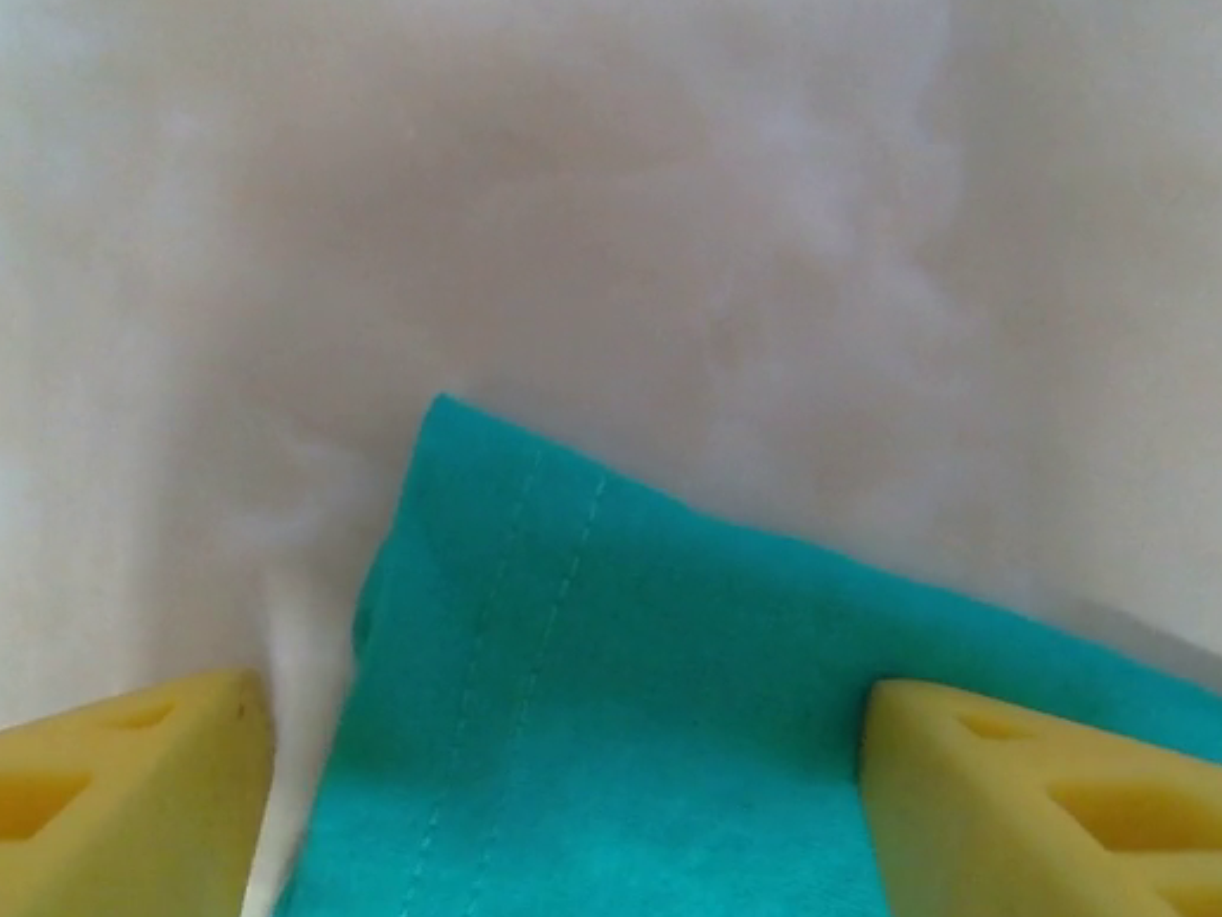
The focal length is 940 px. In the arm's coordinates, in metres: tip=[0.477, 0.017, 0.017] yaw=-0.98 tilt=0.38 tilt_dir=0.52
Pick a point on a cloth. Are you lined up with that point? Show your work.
Cloth: at (602, 719)
Going straight down, the gripper lands at: (565, 722)
Gap right in the picture: about 0.004 m
Gap up in the picture: about 0.000 m
Picture right, in the arm's axes = (cos(yaw), sin(yaw)) = (cos(-0.98), sin(-0.98)) = (0.557, -0.830)
Picture up, in the arm's axes = (-sin(yaw), cos(yaw)) = (0.830, 0.557)
Move = gap right * picture right + gap up * picture up = 0.004 * (0.557, -0.830) + 0.000 * (0.830, 0.557) = (0.002, -0.003) m
Target = tip + move = (0.477, 0.017) + (0.002, -0.003) = (0.479, 0.014) m
Distance to move = sqrt(0.002^2 + (-0.003)^2) = 0.004 m
Lined up (within 0.02 m)? 0.004 < 0.02, so yes
